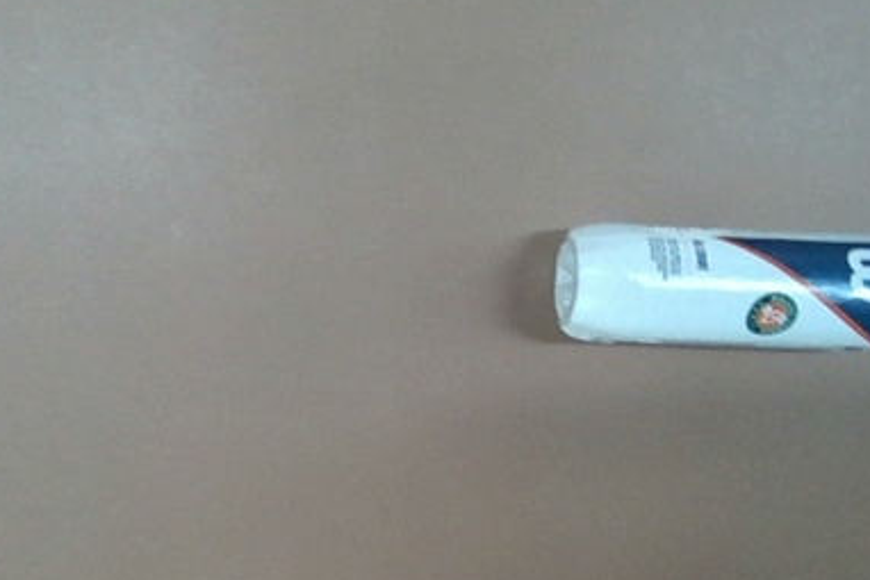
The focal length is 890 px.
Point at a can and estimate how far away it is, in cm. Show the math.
Location: (636, 283)
Endpoints: (741, 347), (745, 234)
Apparent size = √((745 - 741)² + (347 - 234)²) = 113 px
True size ≈ 7.0 cm
Distance from the camera = focal length · true size / apparent size = 890 · 7.0 / 113 = 55.1 cm
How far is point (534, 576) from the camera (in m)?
0.650
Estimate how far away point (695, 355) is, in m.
0.613
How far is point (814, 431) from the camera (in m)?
0.623
